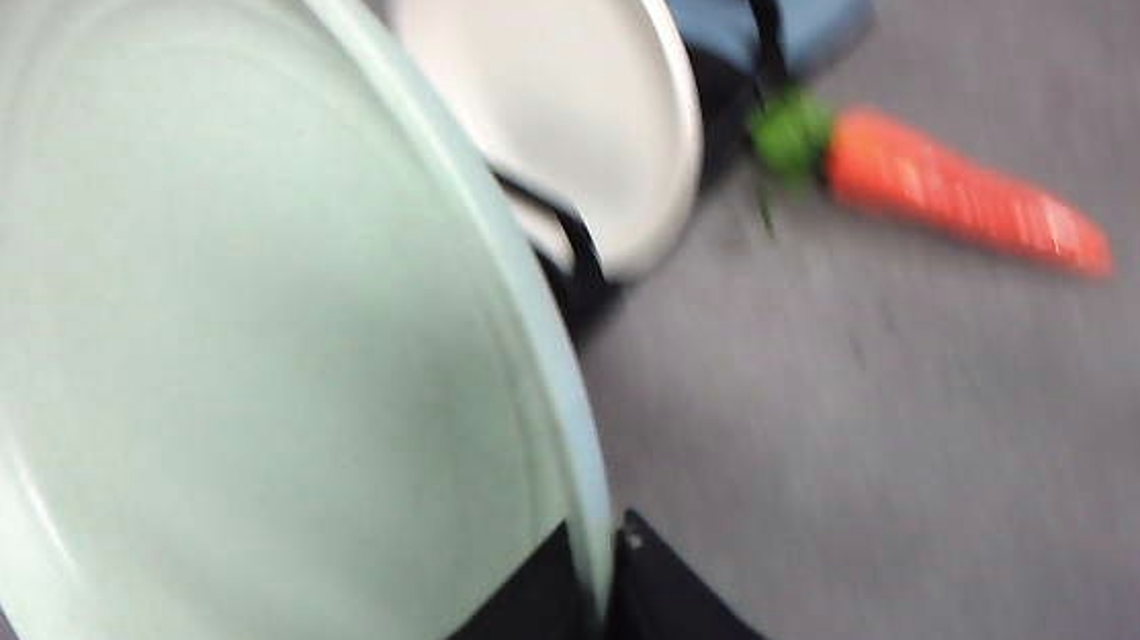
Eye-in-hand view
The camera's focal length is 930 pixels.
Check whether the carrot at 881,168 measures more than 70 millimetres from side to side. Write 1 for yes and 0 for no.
0
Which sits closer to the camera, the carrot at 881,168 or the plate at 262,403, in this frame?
The plate.
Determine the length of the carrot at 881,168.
186 millimetres.
